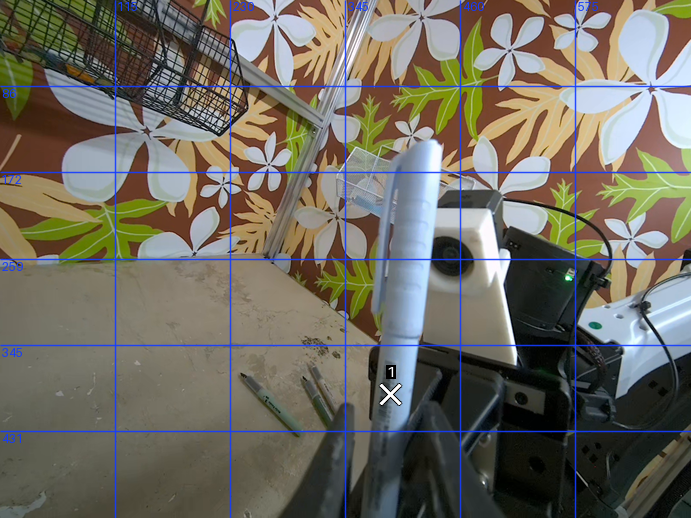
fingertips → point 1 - 1.2 centimeters.
